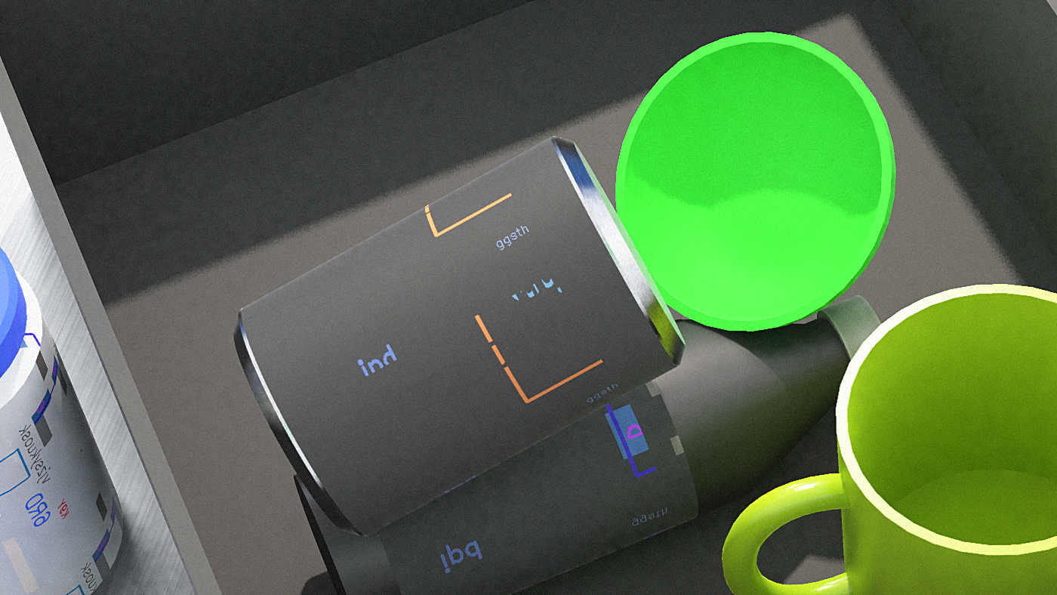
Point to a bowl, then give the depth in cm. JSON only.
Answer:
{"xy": [756, 181], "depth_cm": 98.6}

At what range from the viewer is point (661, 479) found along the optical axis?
0.946 m

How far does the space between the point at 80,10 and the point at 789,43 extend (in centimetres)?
23.4

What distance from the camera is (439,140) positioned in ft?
3.557

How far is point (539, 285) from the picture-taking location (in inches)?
34.24

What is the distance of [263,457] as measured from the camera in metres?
1.019

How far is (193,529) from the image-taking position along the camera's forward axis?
867mm

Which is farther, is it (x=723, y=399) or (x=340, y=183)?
(x=340, y=183)

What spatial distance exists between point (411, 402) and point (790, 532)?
0.530 feet

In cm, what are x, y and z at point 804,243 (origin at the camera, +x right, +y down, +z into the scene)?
(8.4, -1.6, 97.6)

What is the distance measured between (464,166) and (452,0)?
0.062m

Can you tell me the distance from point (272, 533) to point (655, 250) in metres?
0.150

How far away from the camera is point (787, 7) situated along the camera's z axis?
1.101 metres

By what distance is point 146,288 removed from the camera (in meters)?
1.062

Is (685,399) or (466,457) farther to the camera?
(685,399)

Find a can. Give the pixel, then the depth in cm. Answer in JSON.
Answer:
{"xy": [456, 338], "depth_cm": 87.2}

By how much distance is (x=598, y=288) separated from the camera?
87.0 cm

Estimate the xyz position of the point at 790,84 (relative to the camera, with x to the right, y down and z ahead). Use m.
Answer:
(0.080, -0.065, 0.979)

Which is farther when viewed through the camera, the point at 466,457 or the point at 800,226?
the point at 800,226
